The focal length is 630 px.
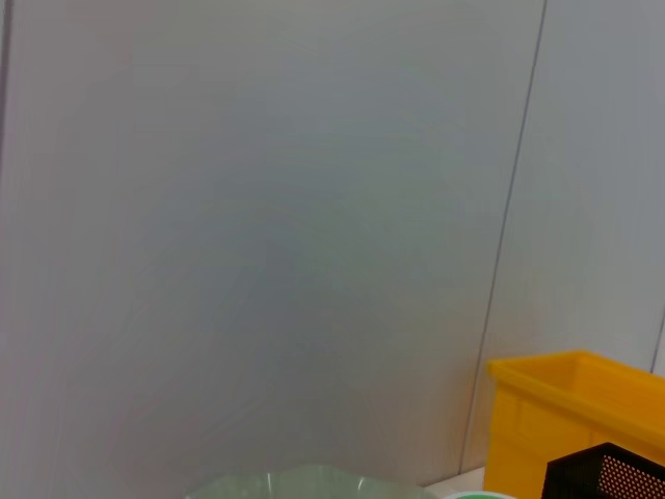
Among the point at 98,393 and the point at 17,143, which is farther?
the point at 98,393

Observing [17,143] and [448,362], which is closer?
[17,143]

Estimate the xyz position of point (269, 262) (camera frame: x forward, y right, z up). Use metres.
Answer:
(0.390, -0.035, -0.006)

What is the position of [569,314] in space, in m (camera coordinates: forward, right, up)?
(0.655, 0.251, -0.064)

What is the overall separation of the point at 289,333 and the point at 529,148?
275 mm

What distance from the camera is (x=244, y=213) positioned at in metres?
0.371

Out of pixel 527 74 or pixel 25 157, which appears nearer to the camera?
pixel 25 157

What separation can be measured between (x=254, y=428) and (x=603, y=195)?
44.0cm

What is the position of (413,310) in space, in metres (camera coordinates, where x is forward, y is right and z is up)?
(0.486, 0.067, -0.045)

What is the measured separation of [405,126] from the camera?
0.437 metres

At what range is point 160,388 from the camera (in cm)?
36.1

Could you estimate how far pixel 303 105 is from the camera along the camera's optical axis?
38.0cm

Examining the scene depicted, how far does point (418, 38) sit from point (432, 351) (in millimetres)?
242

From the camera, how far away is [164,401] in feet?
1.196

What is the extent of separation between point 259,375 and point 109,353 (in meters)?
0.101

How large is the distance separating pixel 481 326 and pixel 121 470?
0.322 m

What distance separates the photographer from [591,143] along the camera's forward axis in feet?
2.004

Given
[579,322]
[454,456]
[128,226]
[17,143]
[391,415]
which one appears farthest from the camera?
[579,322]

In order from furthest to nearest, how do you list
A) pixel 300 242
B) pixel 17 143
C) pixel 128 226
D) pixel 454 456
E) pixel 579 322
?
pixel 579 322 > pixel 454 456 > pixel 300 242 > pixel 128 226 > pixel 17 143

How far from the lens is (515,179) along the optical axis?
538 millimetres

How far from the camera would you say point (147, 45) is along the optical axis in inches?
12.34

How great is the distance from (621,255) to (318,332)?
1.438ft

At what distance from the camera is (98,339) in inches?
13.05
